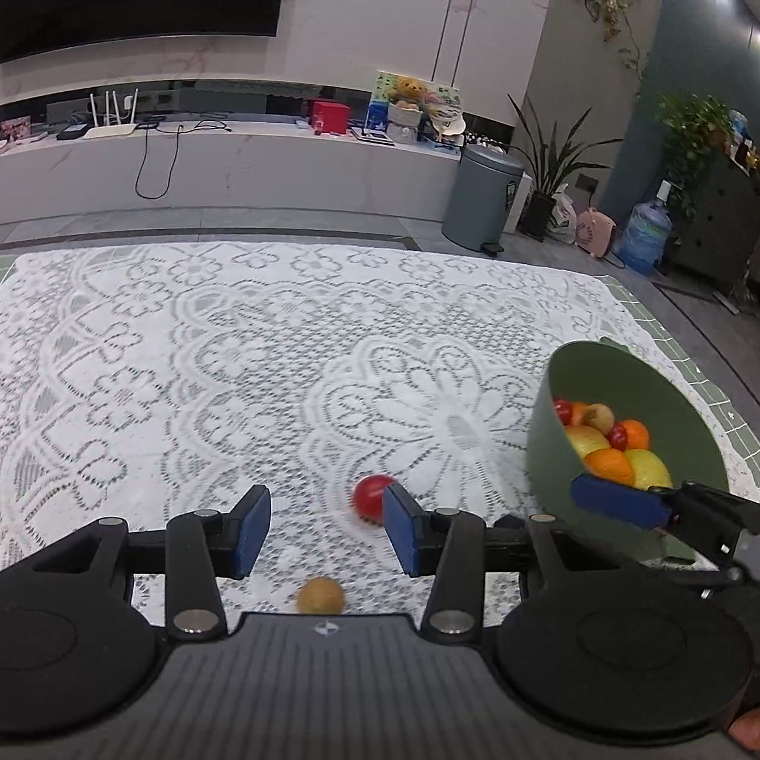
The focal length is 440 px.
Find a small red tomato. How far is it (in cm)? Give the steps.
Position in the image: (367, 497)
Endpoints: (364, 517), (378, 474)
Size in pixels = sqrt((378 - 364)^2 + (517 - 474)^2) = 45 px
Real size: about 2.9 cm
Distance from the camera = focal length * real size / size in pixels = 440 * 2.9 / 45 = 28.4 cm
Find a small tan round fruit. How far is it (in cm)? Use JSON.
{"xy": [321, 594], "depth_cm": 21.7}
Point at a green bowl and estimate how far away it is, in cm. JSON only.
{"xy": [591, 373], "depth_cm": 34.4}
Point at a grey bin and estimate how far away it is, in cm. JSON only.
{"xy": [487, 175], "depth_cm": 143.3}
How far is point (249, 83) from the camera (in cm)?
148.7
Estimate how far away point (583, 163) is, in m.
1.548
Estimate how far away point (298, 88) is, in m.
1.538
